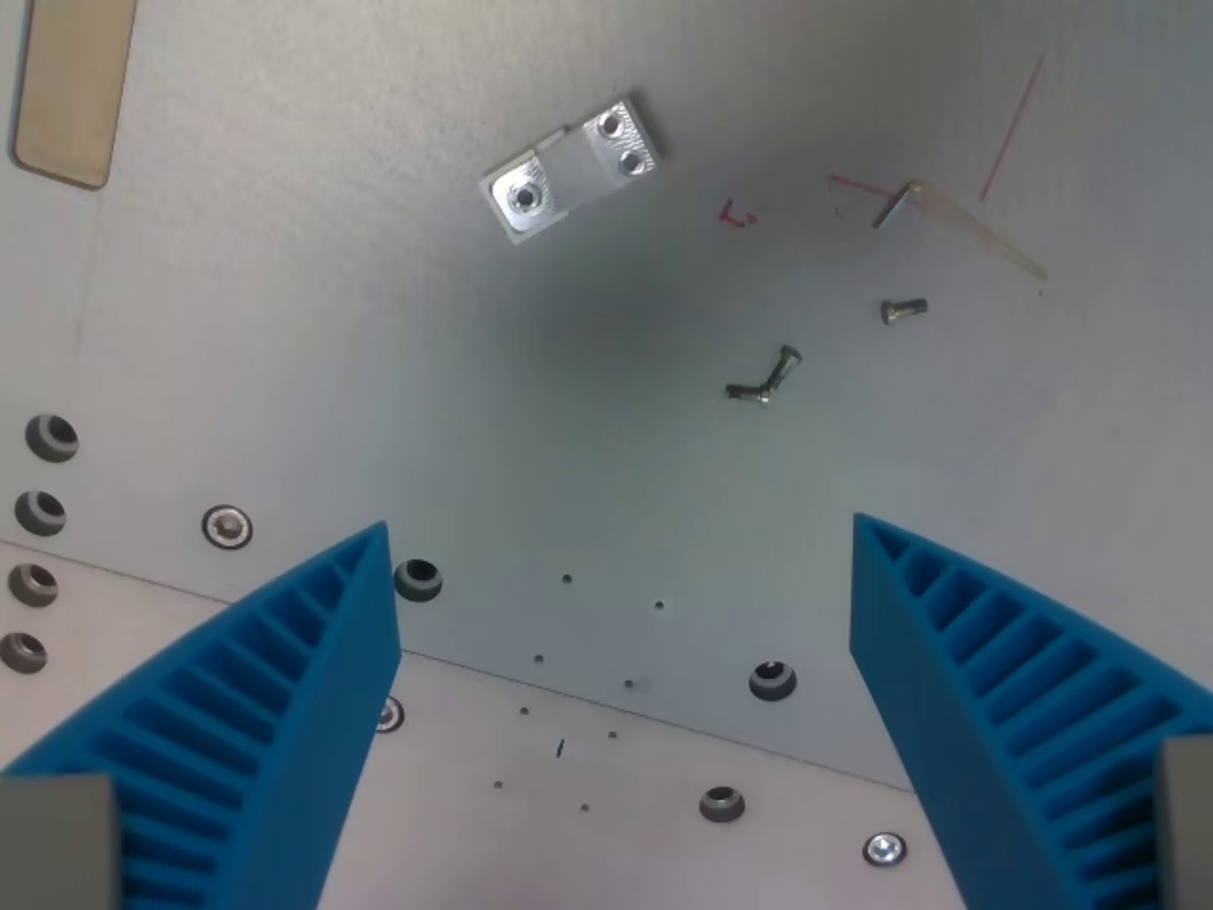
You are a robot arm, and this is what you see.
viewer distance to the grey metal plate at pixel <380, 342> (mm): 385
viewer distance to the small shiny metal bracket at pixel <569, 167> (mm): 337
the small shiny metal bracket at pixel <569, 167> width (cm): 2.2
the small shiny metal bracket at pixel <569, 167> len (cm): 5.2
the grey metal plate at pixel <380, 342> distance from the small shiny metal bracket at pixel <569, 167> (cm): 9.2
